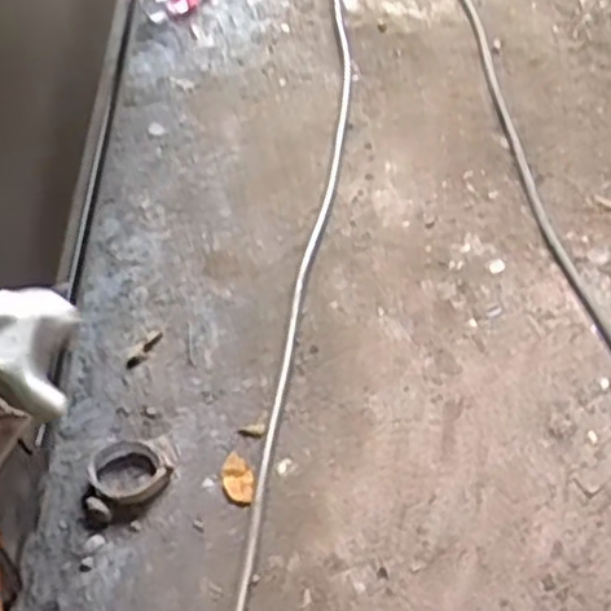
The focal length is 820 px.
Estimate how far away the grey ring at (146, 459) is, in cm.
95.8
